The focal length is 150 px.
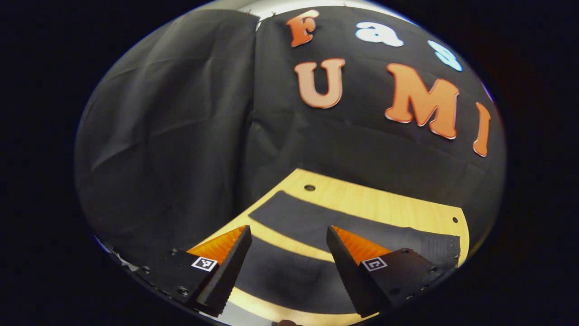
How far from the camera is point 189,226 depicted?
1.969 feet

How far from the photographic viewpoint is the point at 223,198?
743mm

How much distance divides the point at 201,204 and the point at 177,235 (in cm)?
28.2

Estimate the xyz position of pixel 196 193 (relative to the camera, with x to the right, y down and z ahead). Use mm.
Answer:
(-464, 153, 612)

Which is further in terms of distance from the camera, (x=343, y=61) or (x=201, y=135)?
(x=201, y=135)

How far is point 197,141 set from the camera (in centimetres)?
55.8

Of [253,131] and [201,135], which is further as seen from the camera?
[253,131]

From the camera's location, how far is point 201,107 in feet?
1.70

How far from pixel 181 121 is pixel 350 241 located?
70.2 centimetres

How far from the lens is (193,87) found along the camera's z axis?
0.45 meters

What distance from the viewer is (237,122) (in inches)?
26.29

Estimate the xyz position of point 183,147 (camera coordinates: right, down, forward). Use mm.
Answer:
(-469, -95, 513)

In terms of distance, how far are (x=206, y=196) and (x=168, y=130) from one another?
0.42 meters

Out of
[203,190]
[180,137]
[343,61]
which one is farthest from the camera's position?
[203,190]

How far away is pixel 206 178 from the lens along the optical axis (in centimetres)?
63.4

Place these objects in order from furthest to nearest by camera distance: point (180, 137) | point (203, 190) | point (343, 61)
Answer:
point (203, 190) > point (180, 137) > point (343, 61)

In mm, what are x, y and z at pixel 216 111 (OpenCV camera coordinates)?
(-341, -293, 577)

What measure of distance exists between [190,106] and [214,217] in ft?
2.25

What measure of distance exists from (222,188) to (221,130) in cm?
34.5

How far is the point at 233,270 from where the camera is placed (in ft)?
0.22

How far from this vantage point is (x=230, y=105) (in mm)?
608

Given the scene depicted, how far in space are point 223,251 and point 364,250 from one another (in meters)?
0.10

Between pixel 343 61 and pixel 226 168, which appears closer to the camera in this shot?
pixel 343 61
